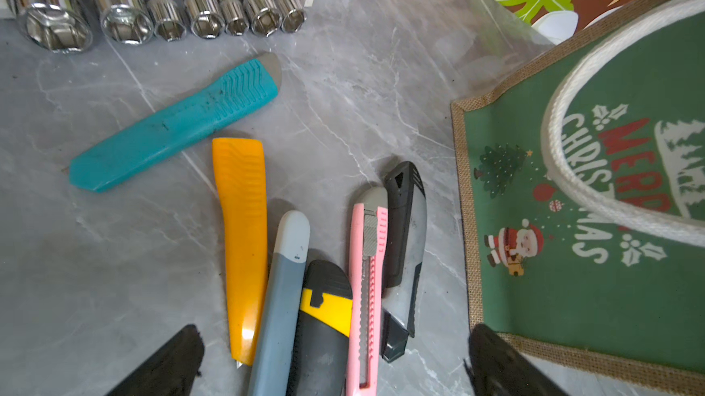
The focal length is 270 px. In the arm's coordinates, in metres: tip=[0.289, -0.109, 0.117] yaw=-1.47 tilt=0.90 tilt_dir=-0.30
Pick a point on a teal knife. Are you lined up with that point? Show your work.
Teal knife: at (245, 89)
Going straight down, the gripper lands at: (270, 318)
Error right in the picture ≈ -0.031 m
Error up in the picture ≈ 0.149 m
Picture right, in the arm's axes = (cos(yaw), sin(yaw)) = (cos(-1.47), sin(-1.47)) = (0.101, -0.995)
Picture up, in the arm's axes = (-sin(yaw), cos(yaw)) = (0.995, 0.101)
Move = error right · picture right + error up · picture up = -0.031 · (0.101, -0.995) + 0.149 · (0.995, 0.101) = (0.145, 0.046) m
Goal = tip + move = (0.289, -0.109) + (0.145, 0.046) = (0.434, -0.063) m
Distance to move = √(0.145² + 0.046²) = 0.152 m
Lined up (within 0.02 m)? 0.152 ≥ 0.02, so no
